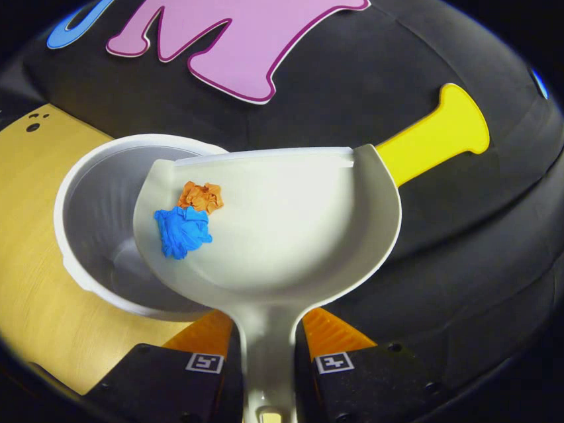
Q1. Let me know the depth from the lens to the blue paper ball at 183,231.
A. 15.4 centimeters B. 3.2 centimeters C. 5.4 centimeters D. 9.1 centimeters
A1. A. 15.4 centimeters

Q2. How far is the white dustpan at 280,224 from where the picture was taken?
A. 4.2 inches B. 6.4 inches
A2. B. 6.4 inches

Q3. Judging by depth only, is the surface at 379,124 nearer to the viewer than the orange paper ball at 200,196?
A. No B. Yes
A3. A. No

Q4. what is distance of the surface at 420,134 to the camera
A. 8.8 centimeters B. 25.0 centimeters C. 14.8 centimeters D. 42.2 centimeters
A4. B. 25.0 centimeters

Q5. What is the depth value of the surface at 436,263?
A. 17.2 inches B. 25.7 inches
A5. A. 17.2 inches

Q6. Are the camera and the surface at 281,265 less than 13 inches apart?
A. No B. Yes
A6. B. Yes

